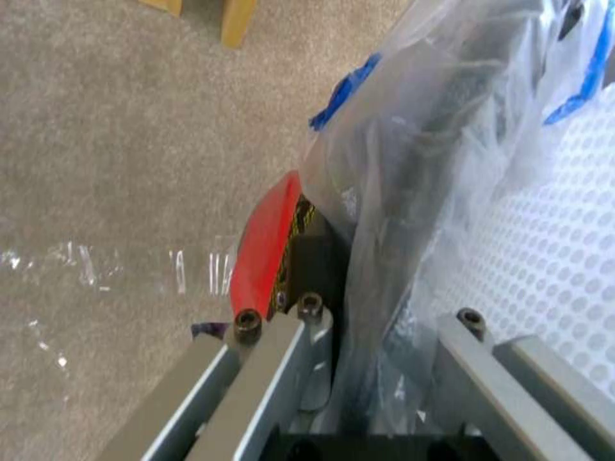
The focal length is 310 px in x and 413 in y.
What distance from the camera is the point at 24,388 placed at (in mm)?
326

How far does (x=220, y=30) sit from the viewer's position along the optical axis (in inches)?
18.01

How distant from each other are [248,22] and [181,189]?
0.663 feet

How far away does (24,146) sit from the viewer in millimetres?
340

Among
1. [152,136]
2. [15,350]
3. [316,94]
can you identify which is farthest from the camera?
[316,94]

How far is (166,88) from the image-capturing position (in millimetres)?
415

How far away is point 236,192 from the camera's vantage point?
1.482 ft

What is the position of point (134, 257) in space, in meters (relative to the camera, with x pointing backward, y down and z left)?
(-0.384, 0.025, 0.213)

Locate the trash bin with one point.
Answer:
[276,250]

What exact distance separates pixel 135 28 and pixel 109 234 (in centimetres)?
20.3

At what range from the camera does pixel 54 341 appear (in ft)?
1.118

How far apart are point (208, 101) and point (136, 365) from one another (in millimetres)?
276

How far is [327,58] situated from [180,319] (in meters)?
0.397

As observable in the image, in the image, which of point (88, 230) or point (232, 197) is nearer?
point (88, 230)

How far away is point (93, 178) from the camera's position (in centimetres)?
36.9

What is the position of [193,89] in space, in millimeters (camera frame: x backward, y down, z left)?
(-433, -147, 157)

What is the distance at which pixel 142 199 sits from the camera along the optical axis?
393mm

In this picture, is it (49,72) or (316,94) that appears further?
(316,94)
